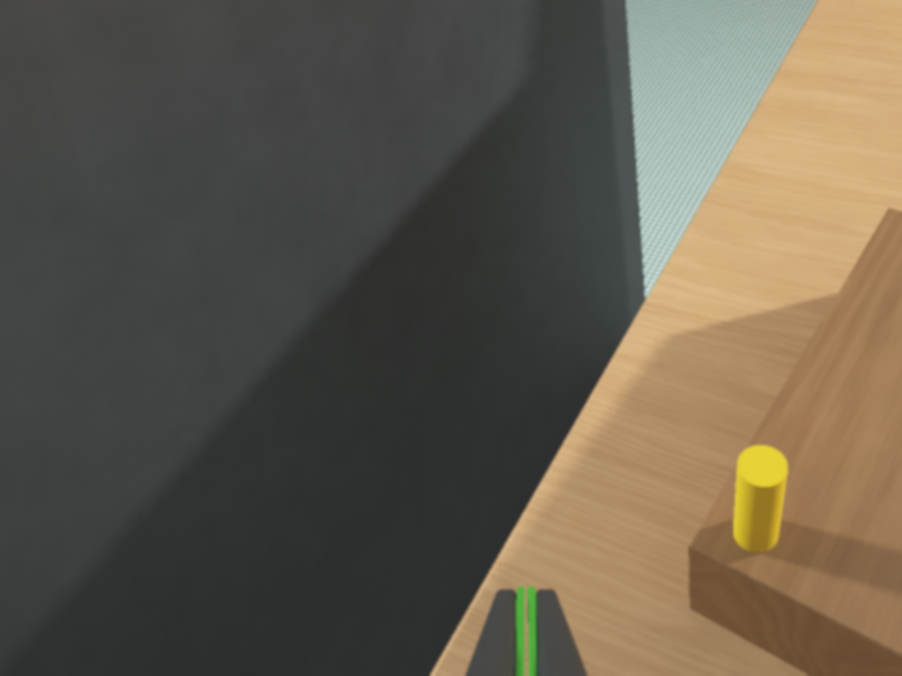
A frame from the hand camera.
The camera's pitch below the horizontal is 46°.
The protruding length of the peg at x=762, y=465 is 3.8 centimetres.
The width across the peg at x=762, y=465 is 1.3 centimetres.
